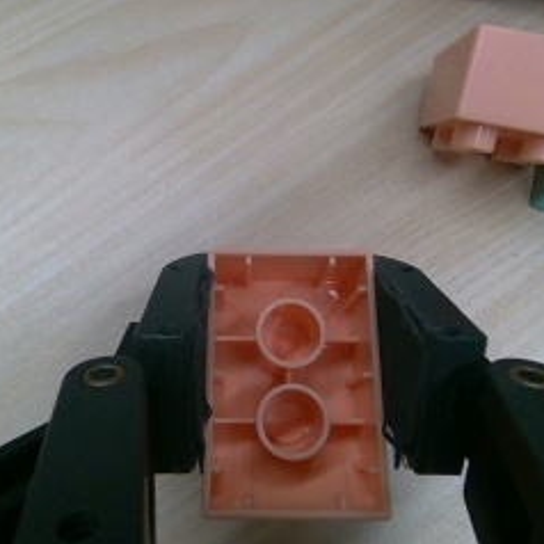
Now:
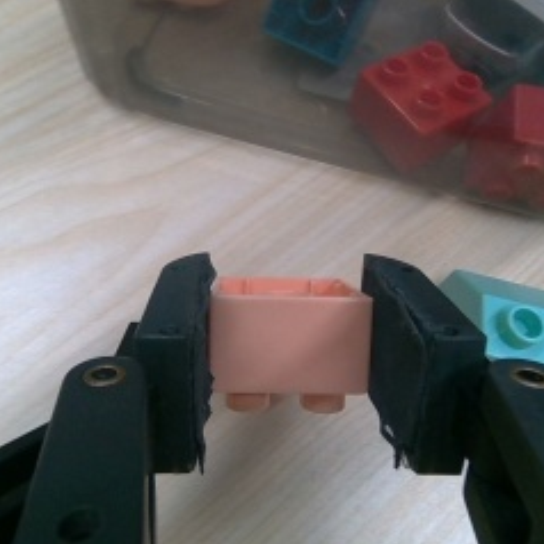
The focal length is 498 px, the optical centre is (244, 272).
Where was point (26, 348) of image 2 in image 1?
[112, 153]
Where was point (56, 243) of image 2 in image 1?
[138, 54]
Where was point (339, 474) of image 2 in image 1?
hidden
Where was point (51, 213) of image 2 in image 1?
[132, 25]
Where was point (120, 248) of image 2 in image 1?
[203, 60]
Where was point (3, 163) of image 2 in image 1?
out of view
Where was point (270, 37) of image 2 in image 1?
out of view
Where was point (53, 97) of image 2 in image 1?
out of view
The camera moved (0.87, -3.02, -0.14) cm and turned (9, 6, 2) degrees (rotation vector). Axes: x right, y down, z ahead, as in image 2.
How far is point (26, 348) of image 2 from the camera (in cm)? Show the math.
In image 1: (112, 153)
Lens distortion: small
Without the rotation = (112, 153) rotated by (-9, -6, -2) degrees = (55, 236)
Disparity in y = 236 - 348 = -112 px
Pixels from centre = 236 - 272 = -36 px
Depth = (focal length · move down - pixels from centre · move ahead) / disparity = (498 · (-3.02) - (-36) · (-0.14)) / (-112) = (-1503.96 - 5.04) / (-112) = -1509 / (-112) = 13.5 cm
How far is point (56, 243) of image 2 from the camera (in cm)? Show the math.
In image 1: (138, 54)
Lens distortion: small
Without the rotation = (138, 54) rotated by (-9, -6, -2) degrees = (83, 142)
Disparity in y = 142 - 243 = -101 px
Pixels from centre = 142 - 272 = -130 px
Depth = (focal length · move down - pixels from centre · move ahead) / disparity = (498 · (-3.02) - (-130) · (-0.14)) / (-101) = (-1503.96 - 18.2) / (-101) = -1522.16 / (-101) = 15.1 cm
